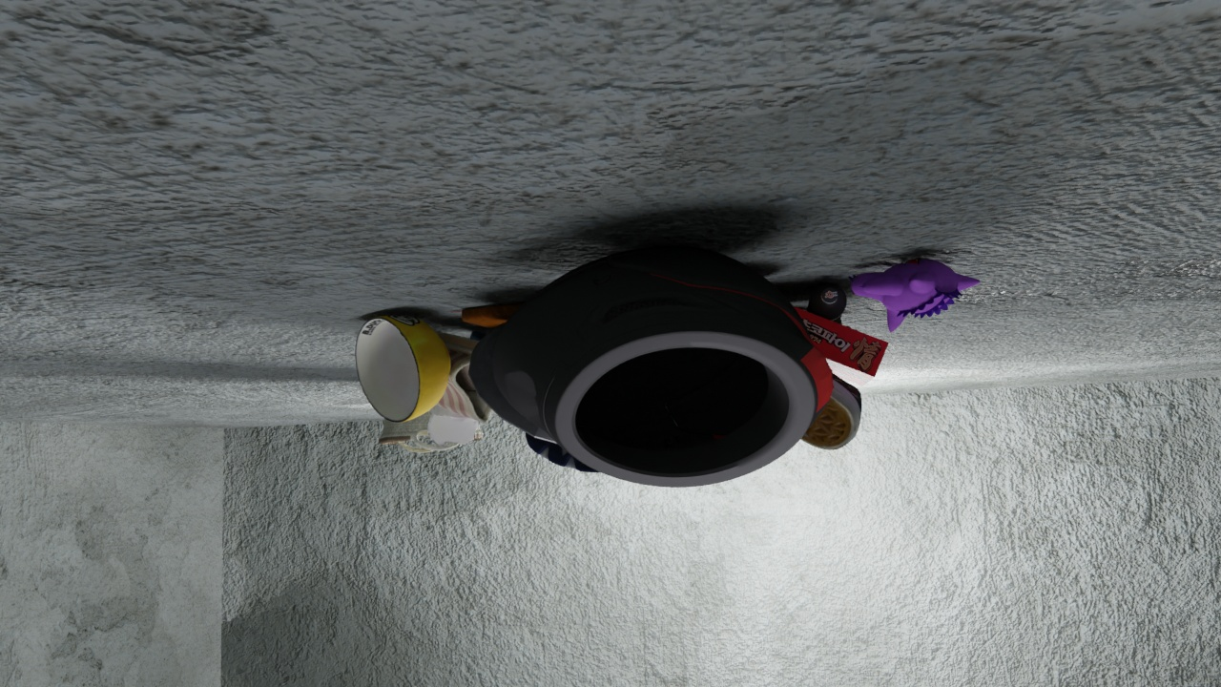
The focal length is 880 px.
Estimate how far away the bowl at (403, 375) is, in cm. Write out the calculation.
Edges: (402, 316), (402, 422)
Actual span ≈ 11.6 cm
Span in the image = 422 - 316 = 106 px
Distance = focal length × actual span / span in the image = 880 × 11.6 / 106 = 96.3 cm
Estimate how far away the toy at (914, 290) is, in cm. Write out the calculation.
Edges: (850, 288), (979, 281)
Actual span ≈ 11.3 cm
Span in the image = √((979 - 850)² + (288 - 281)²) = 129 px
Distance = focal length × actual span / span in the image = 880 × 11.3 / 129 = 77.1 cm
